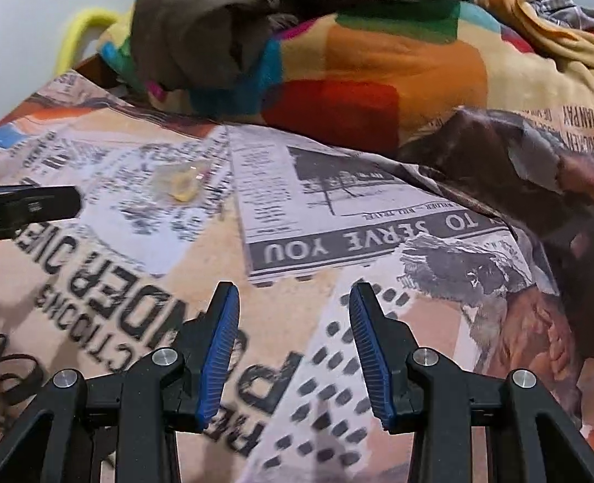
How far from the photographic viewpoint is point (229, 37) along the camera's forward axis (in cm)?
29.5

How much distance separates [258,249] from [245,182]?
7.3cm

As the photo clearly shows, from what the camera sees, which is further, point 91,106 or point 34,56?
point 34,56

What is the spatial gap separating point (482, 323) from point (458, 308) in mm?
20

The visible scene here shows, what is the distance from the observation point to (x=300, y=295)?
215 millimetres

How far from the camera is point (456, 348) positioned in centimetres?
18.4

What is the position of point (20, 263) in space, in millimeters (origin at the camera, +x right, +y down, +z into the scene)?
(-259, 28, 240)

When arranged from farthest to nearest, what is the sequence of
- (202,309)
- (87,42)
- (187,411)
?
1. (87,42)
2. (202,309)
3. (187,411)

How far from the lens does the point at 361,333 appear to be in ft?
0.33

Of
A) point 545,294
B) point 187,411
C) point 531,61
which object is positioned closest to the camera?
point 187,411

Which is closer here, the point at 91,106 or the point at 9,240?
the point at 9,240

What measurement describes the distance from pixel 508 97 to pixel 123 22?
2.557 ft

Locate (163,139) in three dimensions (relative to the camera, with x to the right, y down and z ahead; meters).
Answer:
(-0.144, -0.107, 0.333)

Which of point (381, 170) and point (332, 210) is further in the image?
point (381, 170)

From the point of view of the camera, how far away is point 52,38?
2.752 feet

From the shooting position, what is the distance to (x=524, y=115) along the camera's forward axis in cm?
26.6

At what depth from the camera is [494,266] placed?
0.22 m

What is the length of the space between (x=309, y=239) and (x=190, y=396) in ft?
0.59

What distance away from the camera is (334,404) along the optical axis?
0.17m

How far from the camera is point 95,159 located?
32.9cm

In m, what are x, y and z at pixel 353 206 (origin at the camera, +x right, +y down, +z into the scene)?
(0.044, -0.027, 0.259)

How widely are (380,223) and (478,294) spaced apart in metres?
0.09

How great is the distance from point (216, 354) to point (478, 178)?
0.30m
